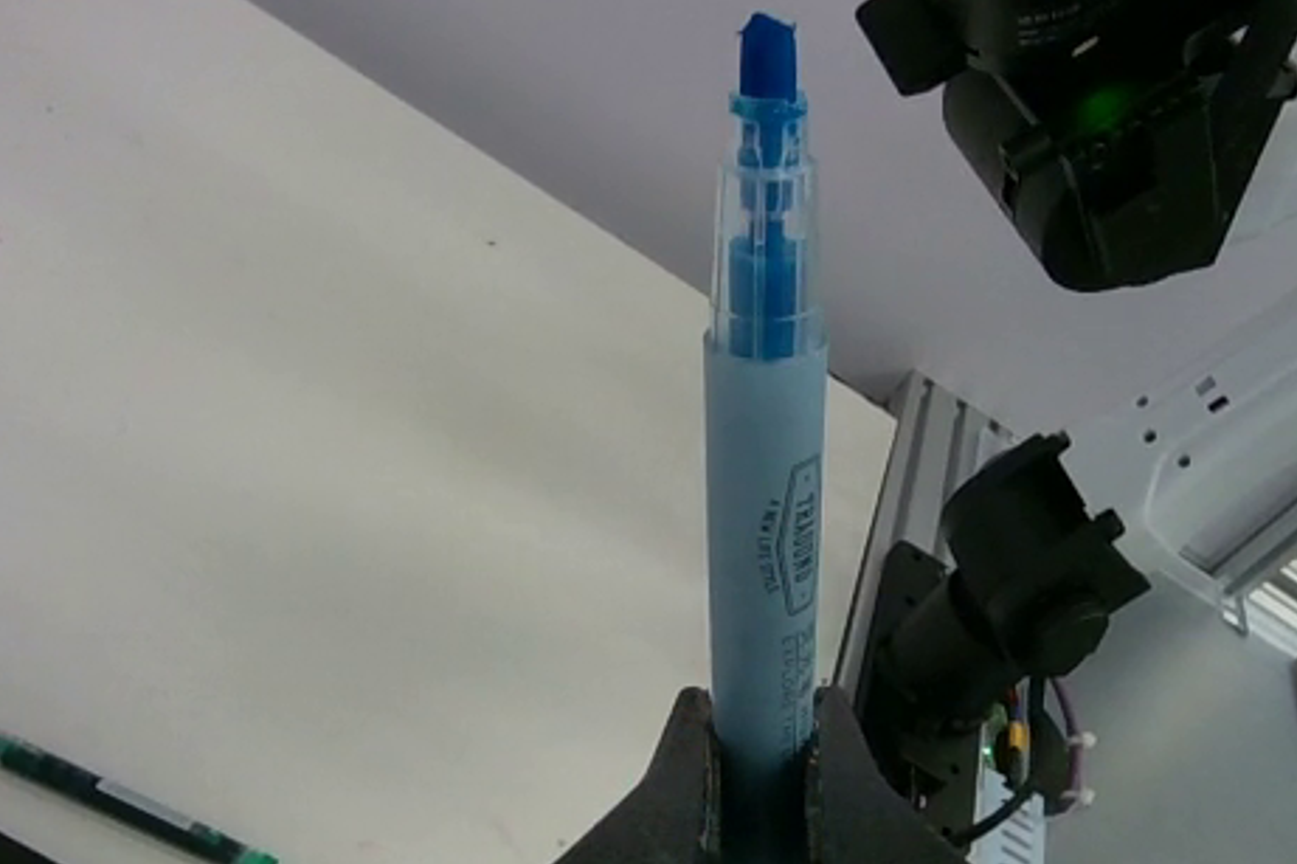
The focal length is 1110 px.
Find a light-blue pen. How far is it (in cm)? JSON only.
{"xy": [766, 344], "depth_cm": 9.3}
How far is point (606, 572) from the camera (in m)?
0.52
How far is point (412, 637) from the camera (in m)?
0.44
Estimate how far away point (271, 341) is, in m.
0.50
